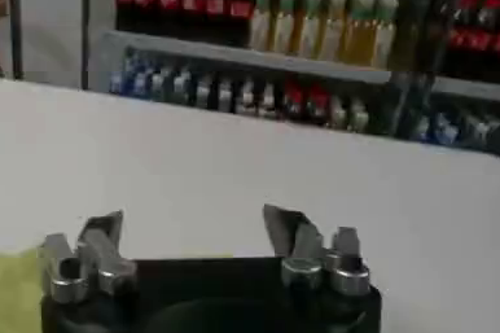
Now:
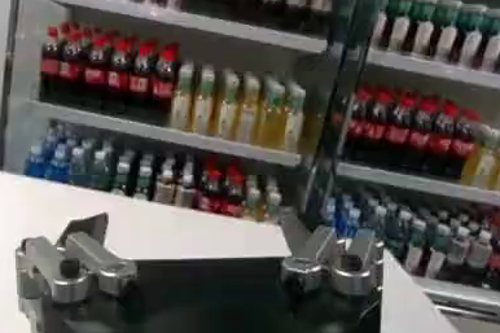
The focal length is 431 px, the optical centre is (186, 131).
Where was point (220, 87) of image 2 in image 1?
[302, 3]
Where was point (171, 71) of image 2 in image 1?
out of view
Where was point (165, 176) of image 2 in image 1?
[245, 99]
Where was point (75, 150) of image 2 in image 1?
[155, 78]
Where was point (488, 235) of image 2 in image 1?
out of view
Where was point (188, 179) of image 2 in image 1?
[269, 101]
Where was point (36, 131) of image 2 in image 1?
[116, 61]
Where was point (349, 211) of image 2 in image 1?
[444, 130]
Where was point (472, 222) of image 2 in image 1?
out of view
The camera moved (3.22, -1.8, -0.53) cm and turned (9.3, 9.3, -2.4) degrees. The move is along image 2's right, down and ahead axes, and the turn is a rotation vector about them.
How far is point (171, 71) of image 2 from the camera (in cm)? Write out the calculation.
Same point in image 1: out of view, so can't triangulate
Estimated depth ~ 133.8 cm
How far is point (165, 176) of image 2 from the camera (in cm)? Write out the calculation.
Same point in image 1: (245, 99)
Lens distortion: small
With the camera's turn undone = (245, 99) rotated by (-9.3, -9.3, 2.4) degrees = (174, 170)
Shift in x = 174 - 165 = 9 px, too small to triangulate
Estimated depth ~ 137.9 cm
